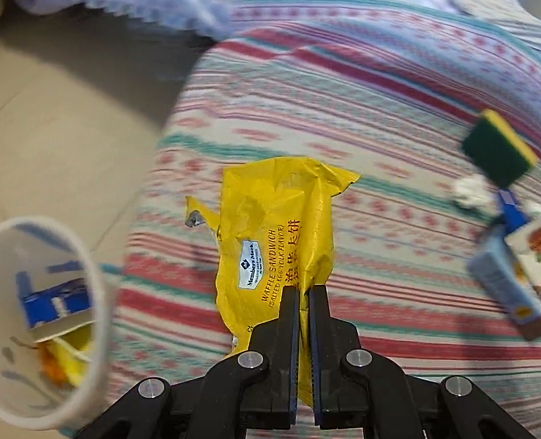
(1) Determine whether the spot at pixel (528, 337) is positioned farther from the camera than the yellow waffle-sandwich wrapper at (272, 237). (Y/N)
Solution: Y
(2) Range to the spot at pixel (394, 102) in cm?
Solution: 35.2
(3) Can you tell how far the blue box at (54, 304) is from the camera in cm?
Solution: 29.7
